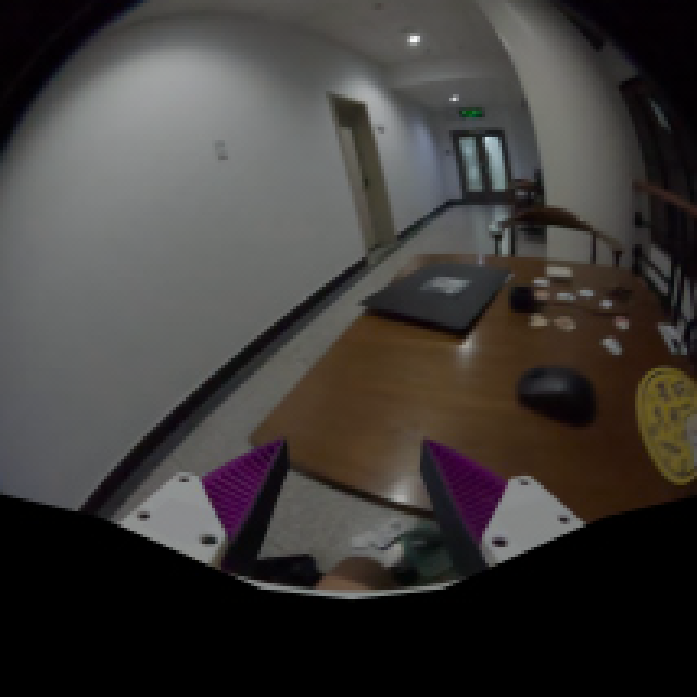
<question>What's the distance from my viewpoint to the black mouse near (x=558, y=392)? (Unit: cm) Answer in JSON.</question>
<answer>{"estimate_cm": 24.8}</answer>
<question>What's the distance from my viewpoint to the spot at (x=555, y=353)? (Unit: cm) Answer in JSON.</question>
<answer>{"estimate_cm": 33.5}</answer>
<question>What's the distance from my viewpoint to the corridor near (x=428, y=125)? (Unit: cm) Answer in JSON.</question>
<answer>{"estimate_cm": 446.6}</answer>
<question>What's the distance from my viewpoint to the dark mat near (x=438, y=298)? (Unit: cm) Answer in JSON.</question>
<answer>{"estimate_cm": 52.7}</answer>
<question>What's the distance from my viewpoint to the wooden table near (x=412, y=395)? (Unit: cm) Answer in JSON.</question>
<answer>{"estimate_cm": 35.0}</answer>
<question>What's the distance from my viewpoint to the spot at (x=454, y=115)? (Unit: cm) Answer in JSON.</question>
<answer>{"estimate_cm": 440.8}</answer>
